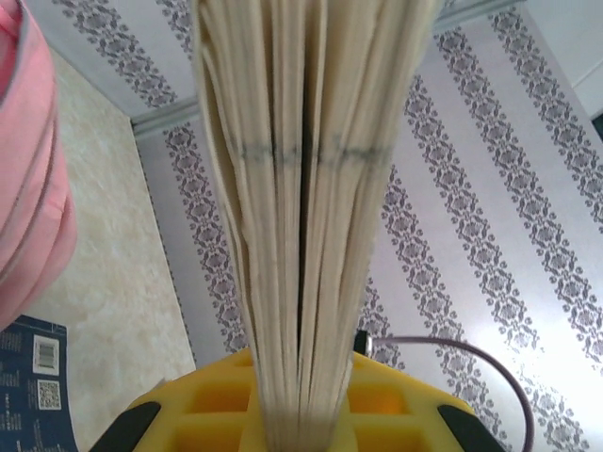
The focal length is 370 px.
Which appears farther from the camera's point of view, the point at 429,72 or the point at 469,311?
the point at 429,72

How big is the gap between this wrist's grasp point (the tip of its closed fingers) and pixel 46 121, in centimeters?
28.1

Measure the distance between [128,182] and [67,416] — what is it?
0.439m

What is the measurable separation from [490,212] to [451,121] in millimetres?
216

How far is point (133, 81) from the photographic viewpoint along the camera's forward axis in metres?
0.729

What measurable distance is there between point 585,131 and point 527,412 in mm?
594

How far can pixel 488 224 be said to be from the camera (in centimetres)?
76.6

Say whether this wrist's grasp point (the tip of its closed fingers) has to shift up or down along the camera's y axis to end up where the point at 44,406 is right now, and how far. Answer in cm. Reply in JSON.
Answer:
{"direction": "down", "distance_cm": 11.5}

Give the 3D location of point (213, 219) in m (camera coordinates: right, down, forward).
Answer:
(-0.180, -0.020, 0.818)

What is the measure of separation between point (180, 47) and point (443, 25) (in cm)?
59.1

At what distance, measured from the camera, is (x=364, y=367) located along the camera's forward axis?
0.077m

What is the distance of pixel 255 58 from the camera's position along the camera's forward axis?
45mm

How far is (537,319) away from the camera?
0.729 m

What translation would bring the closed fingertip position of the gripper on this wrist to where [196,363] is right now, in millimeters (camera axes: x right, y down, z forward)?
(-205, 242, 669)

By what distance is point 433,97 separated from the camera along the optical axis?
2.700ft

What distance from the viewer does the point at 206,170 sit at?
841 mm

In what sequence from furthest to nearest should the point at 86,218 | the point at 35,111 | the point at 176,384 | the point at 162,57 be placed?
the point at 162,57 → the point at 86,218 → the point at 35,111 → the point at 176,384

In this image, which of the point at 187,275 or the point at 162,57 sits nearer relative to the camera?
the point at 162,57

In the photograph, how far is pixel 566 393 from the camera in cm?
70.6

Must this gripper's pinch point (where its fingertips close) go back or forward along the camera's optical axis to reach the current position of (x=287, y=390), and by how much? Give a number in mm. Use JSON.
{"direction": "back", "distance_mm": 38}

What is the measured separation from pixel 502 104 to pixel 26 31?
0.858 metres

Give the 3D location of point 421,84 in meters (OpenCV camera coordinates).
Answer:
(0.285, -0.326, 0.830)

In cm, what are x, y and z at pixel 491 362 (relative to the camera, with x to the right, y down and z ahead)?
(38.7, 26.2, 72.5)

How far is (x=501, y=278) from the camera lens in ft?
2.449

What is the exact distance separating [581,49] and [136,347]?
43.56 inches

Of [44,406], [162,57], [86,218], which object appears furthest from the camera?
[162,57]

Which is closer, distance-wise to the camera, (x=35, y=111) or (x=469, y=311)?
(x=35, y=111)
